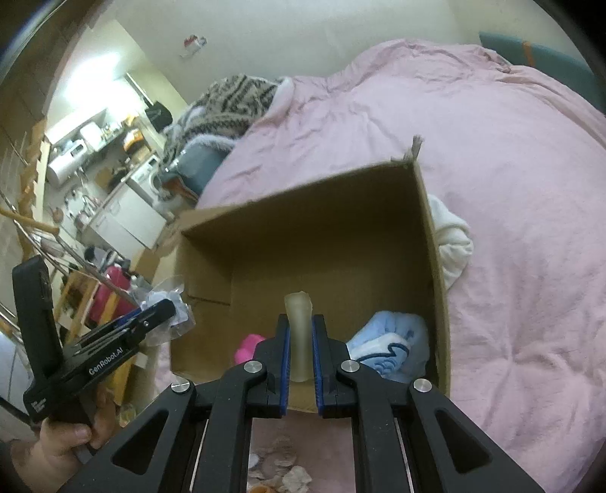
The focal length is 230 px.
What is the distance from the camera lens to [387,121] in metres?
0.516

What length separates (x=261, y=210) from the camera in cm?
23.2

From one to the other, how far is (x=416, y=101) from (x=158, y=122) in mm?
3229

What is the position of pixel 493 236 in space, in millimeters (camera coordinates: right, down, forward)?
(241, -33, 217)

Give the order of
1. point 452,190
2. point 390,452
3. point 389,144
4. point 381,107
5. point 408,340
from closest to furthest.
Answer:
point 390,452 < point 408,340 < point 452,190 < point 389,144 < point 381,107

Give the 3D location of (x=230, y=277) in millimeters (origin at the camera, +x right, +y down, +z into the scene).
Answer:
(-108, 22, 347)

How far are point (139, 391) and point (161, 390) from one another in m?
1.208

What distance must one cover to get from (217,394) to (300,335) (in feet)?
0.197

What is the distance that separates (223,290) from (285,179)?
32.2 cm

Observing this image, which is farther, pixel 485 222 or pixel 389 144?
pixel 389 144

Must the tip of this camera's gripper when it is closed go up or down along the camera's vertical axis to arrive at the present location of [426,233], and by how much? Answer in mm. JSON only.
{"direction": "up", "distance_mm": 58}

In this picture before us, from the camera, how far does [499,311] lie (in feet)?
0.584

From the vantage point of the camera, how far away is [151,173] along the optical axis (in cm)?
236.4

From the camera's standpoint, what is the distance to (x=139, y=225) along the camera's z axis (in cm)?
221.8

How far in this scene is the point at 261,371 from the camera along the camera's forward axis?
7.4 cm

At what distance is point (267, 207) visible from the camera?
0.743 ft

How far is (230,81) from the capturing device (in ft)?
2.691

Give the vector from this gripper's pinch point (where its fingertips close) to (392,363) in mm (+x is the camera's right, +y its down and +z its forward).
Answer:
(69, 40, 28)

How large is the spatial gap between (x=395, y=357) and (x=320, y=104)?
103.1 centimetres

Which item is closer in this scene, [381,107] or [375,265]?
[375,265]

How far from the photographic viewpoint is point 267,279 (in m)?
0.316

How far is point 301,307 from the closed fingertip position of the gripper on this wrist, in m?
0.015

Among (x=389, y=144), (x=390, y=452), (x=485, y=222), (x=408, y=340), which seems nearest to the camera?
(x=390, y=452)

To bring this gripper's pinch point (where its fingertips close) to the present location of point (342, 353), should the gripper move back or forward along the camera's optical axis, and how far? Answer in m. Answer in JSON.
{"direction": "back", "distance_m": 0.043}

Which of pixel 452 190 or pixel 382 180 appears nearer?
pixel 382 180

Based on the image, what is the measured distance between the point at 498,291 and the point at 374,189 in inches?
7.11

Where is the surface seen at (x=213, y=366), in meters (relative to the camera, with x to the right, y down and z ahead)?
(-0.120, 0.142, 0.283)
